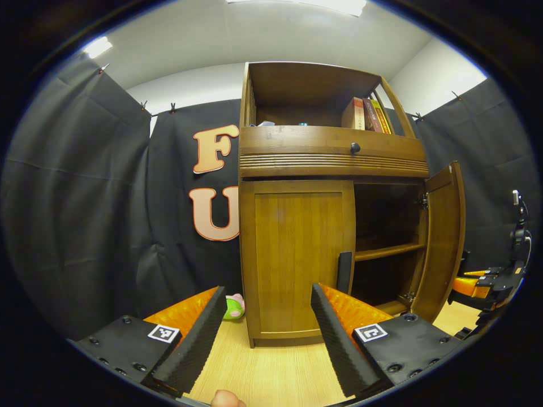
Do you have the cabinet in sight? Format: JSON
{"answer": true}
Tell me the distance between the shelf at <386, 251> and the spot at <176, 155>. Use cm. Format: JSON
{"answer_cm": 116.7}
